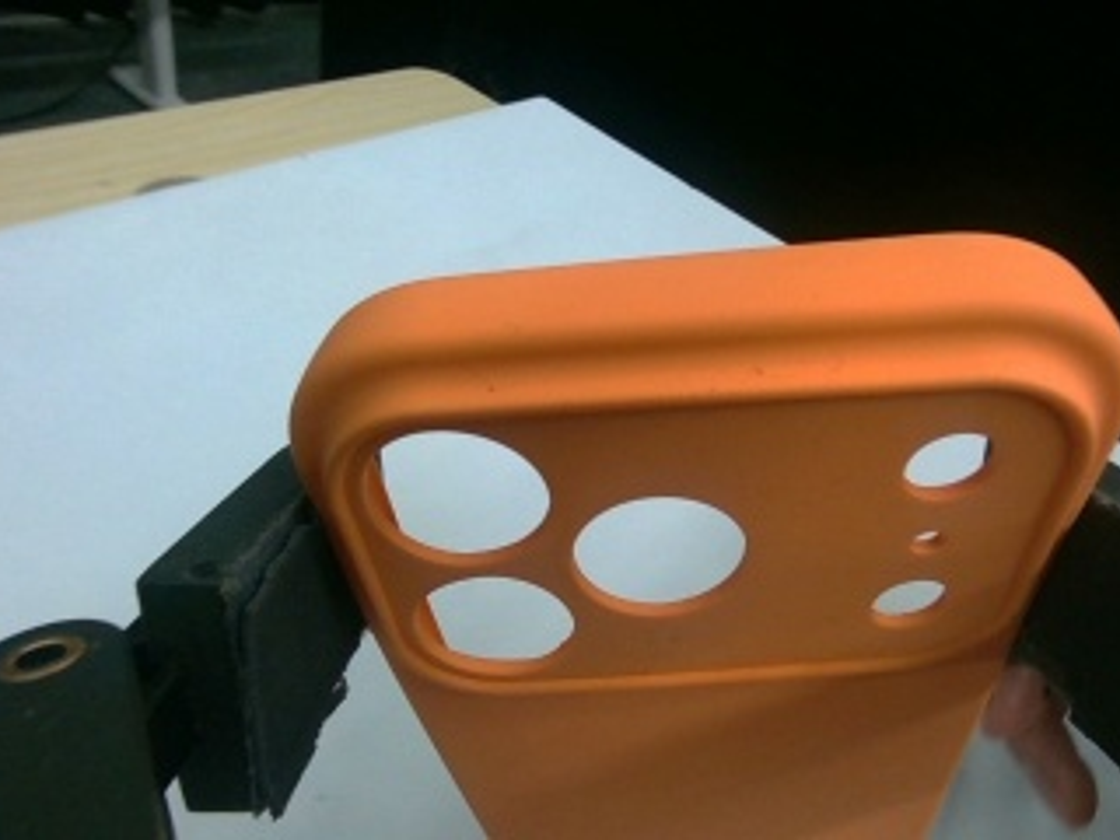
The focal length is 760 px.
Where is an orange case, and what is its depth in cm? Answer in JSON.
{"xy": [740, 379], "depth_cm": 6.0}
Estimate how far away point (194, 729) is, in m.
0.066
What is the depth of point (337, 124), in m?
0.446
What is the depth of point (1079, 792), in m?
0.220
